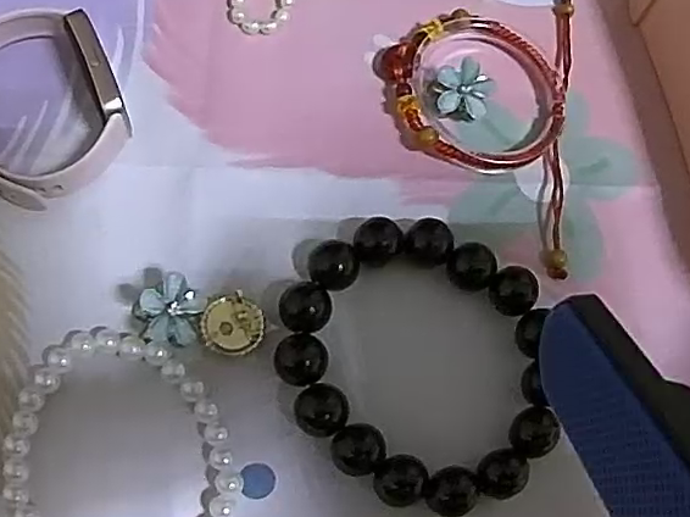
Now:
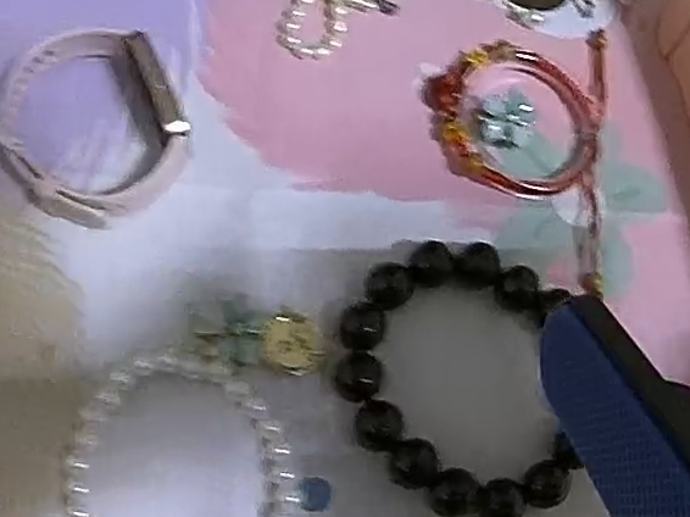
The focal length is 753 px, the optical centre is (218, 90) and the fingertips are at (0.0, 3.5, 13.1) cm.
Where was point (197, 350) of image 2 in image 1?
[134, 332]
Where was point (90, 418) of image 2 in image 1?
[27, 401]
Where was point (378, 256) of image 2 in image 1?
[323, 234]
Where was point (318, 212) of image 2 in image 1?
[261, 190]
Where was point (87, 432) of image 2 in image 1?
[23, 414]
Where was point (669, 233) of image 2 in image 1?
[641, 208]
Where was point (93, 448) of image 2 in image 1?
[30, 430]
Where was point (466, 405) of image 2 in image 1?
[416, 390]
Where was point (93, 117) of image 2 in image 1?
[35, 98]
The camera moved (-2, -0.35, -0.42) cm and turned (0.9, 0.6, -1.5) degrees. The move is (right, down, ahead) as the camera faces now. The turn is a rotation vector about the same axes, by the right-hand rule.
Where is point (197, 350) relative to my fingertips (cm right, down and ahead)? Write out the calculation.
Match in image 1: (134, 332)
Lens distortion: small
Without the rotation = (134, 332) rotated by (-0.9, -0.6, 1.5) degrees = (119, 343)
Disparity in x = 119 - 197 = -78 px
Pixels from centre = 119 - 218 = -99 px
Depth = (focal length × move right - pixels from centre × move ahead) / disparity = (753 × (-2) - (-99) × (-0.42)) / (-78) = (-1506 - 41.58) / (-78) = -1547.58 / (-78) = 19.8 cm
Right of the camera ≈ -0.6 cm
Down from the camera ≈ 7.2 cm
Offset = (right, down, depth) - fingertips = (-0.6, 7.2, 19.8) - (0.0, 3.5, 13.1) = (-0.6, 3.7, 6.7) cm
Between the fingers? no
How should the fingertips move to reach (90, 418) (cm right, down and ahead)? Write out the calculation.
Match in image 1: (27, 401)
Lens distortion: too large to triangulate
Estimated depth ≈ 18.4 cm
Right of the camera ≈ -3.4 cm
Down from the camera ≈ 8.7 cm
Offset = (right, down, depth) - fingertips = (-3.4, 8.7, 18.4) - (0.0, 3.5, 13.1) = (-3.4, 5.2, 5.3) cm
Between the fingers? no
